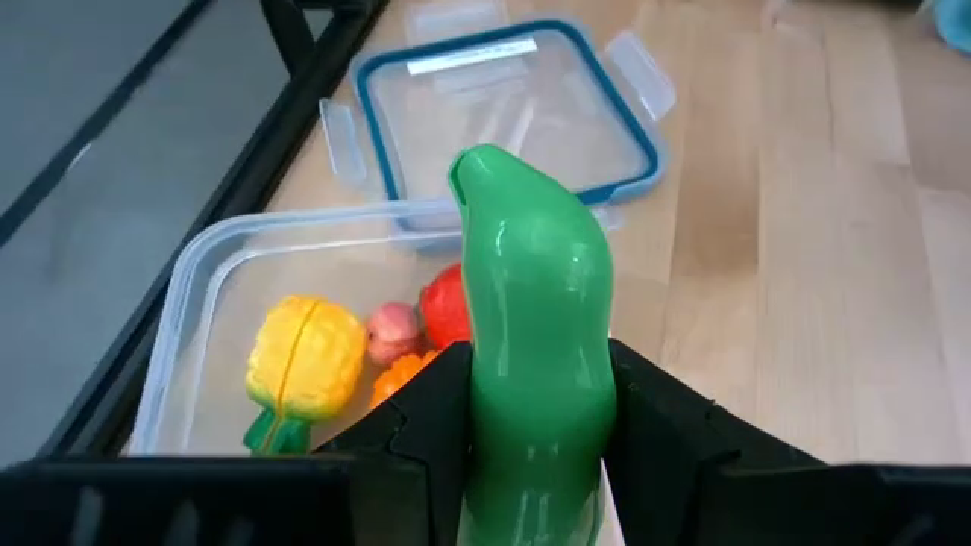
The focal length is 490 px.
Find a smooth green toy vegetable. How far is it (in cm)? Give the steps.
Position in the image: (537, 264)
Edge pixels: (473, 347), (607, 340)
Span in the image = sqrt((607 - 473)^2 + (347 - 340)^2) = 134 px
Real span ≈ 2.2 cm
Depth = focal length * real span / span in the image = 490 * 2.2 / 134 = 8.0 cm
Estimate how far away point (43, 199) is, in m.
1.378
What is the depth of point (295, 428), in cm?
20.4
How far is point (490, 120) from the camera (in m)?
0.322
